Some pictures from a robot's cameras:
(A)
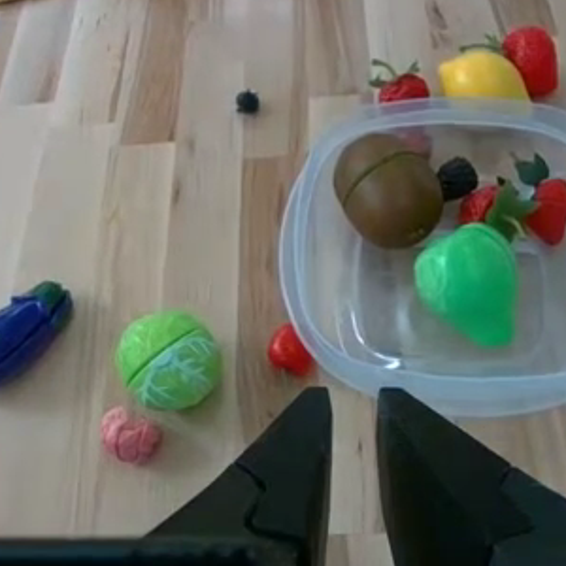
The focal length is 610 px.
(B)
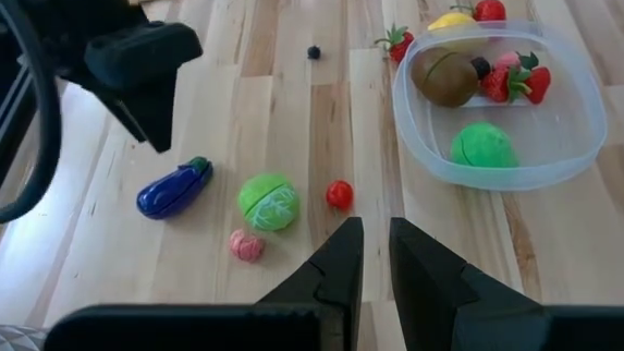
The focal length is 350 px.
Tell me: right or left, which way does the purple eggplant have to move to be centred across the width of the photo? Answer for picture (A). Right
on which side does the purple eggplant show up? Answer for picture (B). Left
